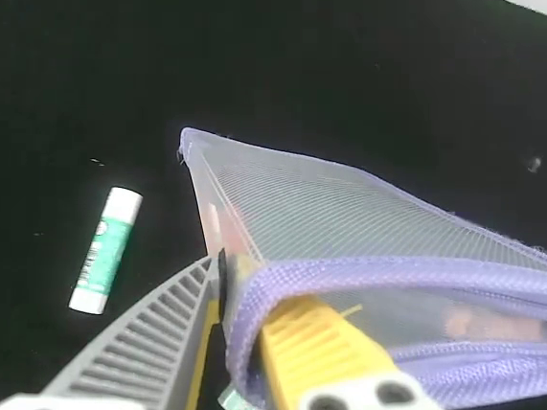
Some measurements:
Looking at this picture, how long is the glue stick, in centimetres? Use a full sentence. Measured along its longest side, the glue stick is about 8.4 centimeters.
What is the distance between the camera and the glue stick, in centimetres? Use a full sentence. The camera's distance to the glue stick comes out to 28.5 centimeters.
